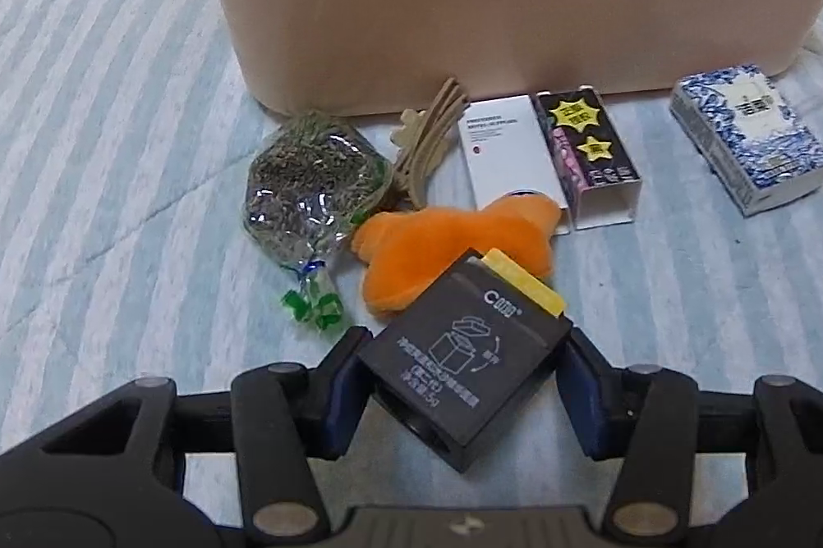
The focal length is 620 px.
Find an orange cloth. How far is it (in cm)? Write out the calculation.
Position in the image: (408, 248)
Edges: (368, 267), (557, 224)
Apparent span = sqrt((557 - 368)^2 + (267 - 224)^2) = 194 px
Physical span: about 6.1 cm
Distance from the camera = focal length * physical span / apparent span = 620 * 6.1 / 194 = 19.5 cm
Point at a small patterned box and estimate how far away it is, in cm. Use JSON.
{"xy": [769, 160], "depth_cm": 22.0}
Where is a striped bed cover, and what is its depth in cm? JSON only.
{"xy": [34, 127], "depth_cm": 22.7}
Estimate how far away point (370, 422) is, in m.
0.17
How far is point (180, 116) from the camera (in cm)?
23.8
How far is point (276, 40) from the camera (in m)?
0.20
